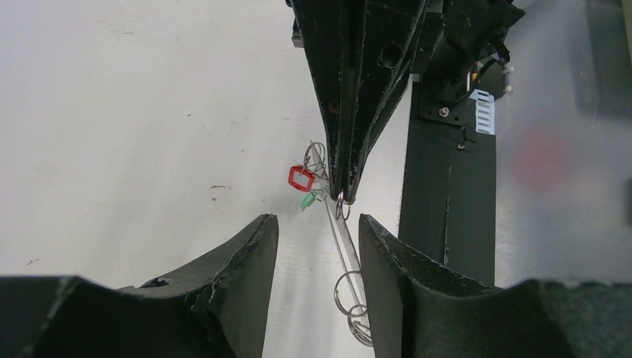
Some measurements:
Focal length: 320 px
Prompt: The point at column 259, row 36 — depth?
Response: 45.7 cm

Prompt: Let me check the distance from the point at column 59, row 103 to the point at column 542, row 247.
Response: 65.0 cm

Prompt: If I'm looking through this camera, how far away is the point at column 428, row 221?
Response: 41.8 cm

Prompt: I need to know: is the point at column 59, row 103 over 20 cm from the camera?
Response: yes

